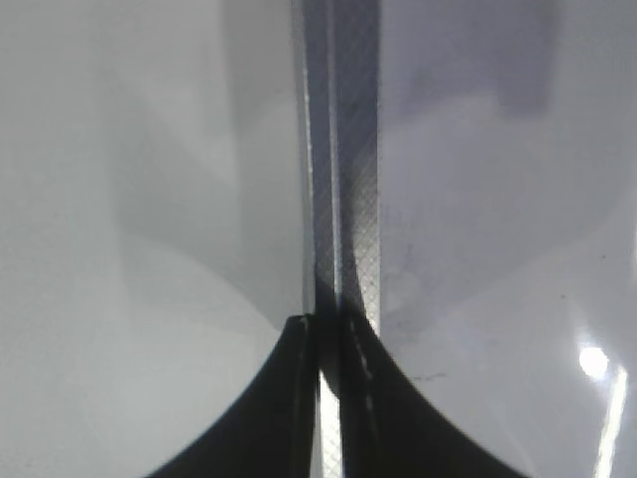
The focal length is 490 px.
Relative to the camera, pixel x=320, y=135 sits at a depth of 0.109 metres.
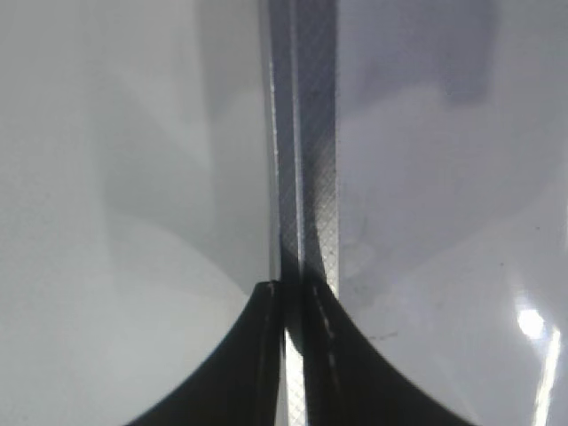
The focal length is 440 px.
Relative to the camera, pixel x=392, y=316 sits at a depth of 0.132 metres.
